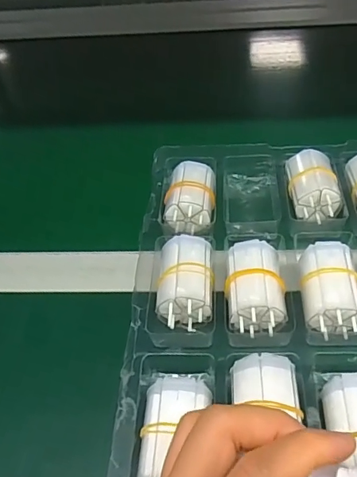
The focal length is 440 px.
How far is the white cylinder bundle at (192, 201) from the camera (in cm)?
38.2
